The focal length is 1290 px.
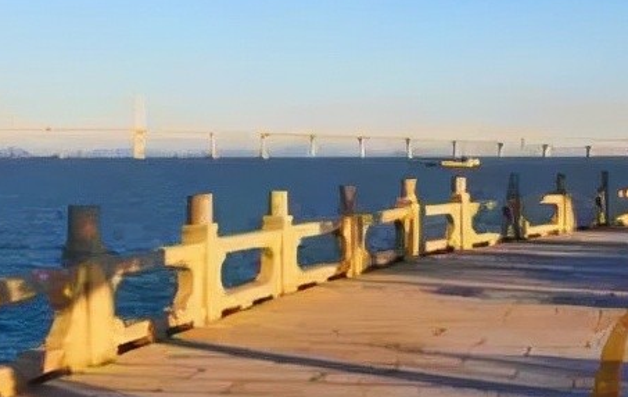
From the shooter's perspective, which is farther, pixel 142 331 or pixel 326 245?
pixel 326 245

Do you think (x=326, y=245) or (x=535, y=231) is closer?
(x=535, y=231)

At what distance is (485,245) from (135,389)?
17.4 meters

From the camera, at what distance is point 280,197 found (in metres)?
17.0

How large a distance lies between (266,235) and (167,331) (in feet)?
12.5

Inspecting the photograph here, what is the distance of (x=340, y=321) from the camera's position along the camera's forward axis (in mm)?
14326

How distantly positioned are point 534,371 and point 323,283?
800 centimetres

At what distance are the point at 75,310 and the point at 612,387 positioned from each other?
4.37 m

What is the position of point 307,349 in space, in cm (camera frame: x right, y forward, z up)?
(-6, 1220, -140)

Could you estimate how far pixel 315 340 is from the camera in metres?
12.8

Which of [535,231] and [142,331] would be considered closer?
[142,331]

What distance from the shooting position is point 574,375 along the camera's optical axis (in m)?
10.5

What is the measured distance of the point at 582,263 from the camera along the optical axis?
22.5 metres

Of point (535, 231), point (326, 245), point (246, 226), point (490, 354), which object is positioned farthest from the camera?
point (246, 226)

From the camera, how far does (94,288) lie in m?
11.1

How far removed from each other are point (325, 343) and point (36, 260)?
37.7m

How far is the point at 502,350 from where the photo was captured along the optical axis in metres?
12.0

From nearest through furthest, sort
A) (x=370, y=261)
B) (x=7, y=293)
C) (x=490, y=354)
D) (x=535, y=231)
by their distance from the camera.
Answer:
(x=7, y=293)
(x=490, y=354)
(x=370, y=261)
(x=535, y=231)

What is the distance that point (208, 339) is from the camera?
505 inches

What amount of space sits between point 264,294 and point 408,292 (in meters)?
2.27

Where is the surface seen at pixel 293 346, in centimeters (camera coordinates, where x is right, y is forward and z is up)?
(-19, 1240, -139)

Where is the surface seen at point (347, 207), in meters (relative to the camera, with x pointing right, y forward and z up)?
(0.52, 20.07, -0.14)

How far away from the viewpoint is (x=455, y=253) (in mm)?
24614
